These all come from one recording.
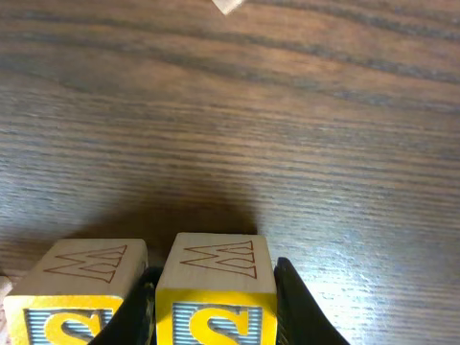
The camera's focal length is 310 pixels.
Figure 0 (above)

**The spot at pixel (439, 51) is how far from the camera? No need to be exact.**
10 cm

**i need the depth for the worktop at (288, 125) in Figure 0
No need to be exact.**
10 cm

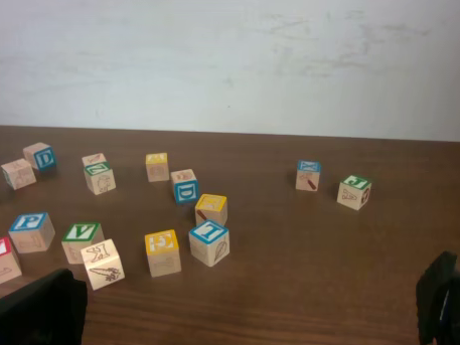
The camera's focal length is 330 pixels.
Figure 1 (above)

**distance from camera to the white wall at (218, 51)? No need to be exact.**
58 cm

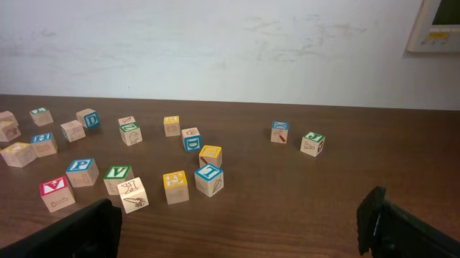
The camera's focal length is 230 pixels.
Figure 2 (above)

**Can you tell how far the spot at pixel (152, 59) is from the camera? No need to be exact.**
61 cm

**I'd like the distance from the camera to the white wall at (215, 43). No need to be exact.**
58 cm

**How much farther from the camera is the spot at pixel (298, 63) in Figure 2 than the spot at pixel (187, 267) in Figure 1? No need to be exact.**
24 cm

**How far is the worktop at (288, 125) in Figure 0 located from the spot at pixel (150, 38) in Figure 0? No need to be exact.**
5 cm

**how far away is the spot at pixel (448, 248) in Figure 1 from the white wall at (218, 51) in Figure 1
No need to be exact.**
46 cm

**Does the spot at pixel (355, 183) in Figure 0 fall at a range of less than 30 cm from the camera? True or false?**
True

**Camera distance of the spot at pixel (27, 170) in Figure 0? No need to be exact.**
10 cm

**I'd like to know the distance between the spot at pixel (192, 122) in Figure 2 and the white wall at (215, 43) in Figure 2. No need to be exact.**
21 cm

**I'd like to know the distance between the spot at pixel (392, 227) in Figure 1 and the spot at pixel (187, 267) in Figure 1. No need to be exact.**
25 cm

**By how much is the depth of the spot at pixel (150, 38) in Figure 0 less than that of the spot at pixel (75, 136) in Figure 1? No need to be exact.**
56 cm

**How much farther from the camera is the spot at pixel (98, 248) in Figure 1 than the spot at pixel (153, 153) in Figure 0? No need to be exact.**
22 cm

